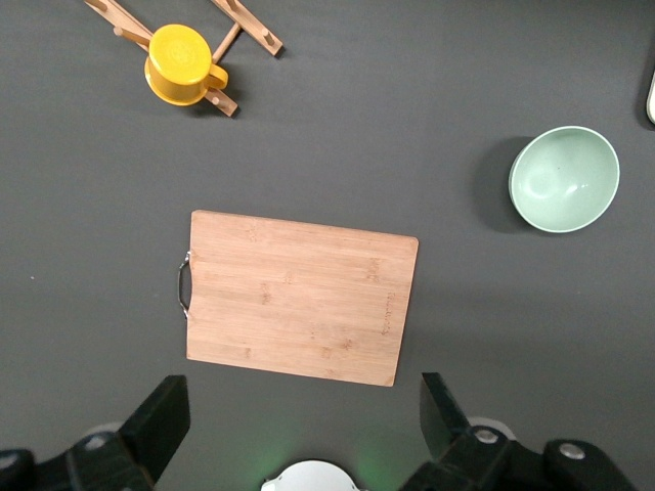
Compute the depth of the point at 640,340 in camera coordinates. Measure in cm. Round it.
60 cm
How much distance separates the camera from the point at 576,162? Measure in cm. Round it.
53 cm
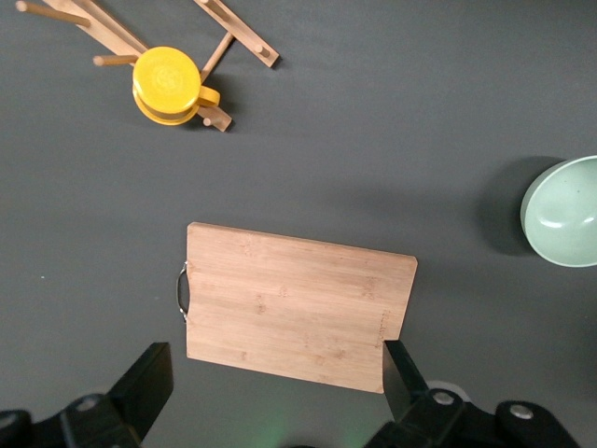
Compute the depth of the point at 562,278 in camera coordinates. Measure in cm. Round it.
50 cm
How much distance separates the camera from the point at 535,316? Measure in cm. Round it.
52 cm
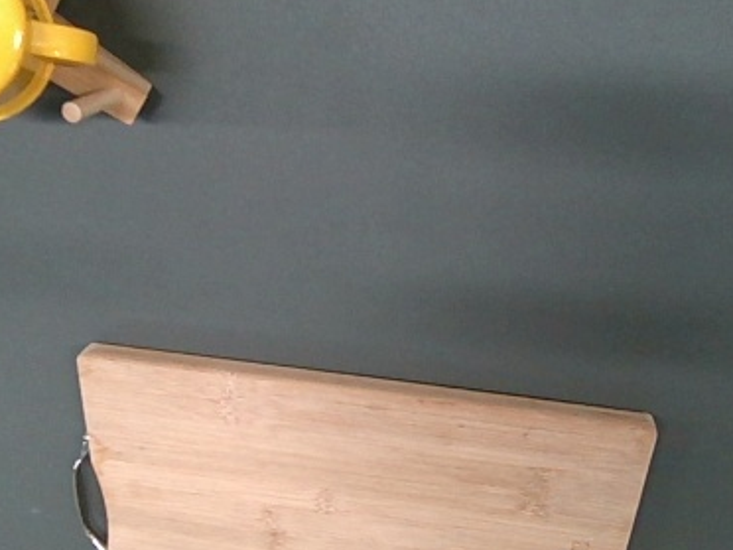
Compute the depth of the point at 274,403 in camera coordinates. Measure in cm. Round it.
43 cm
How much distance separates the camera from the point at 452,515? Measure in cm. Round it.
45 cm
